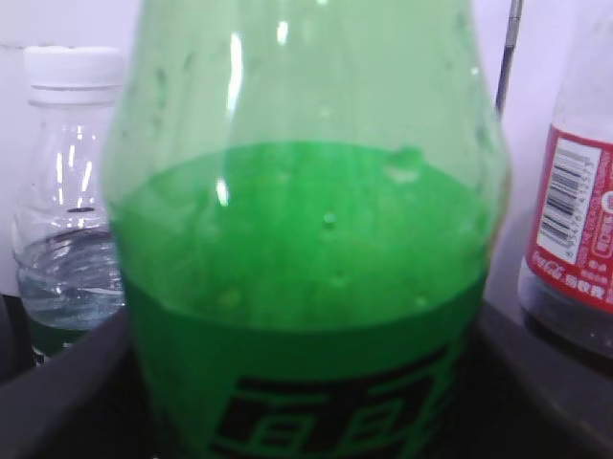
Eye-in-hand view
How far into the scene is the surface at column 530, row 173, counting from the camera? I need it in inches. 9.3 in
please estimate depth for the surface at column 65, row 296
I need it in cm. 15.6 cm
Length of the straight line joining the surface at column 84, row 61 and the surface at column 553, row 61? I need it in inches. 7.7 in
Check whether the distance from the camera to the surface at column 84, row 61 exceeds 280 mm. No
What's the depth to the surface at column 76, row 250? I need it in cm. 15.6 cm
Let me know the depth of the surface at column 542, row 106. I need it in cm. 22.5 cm
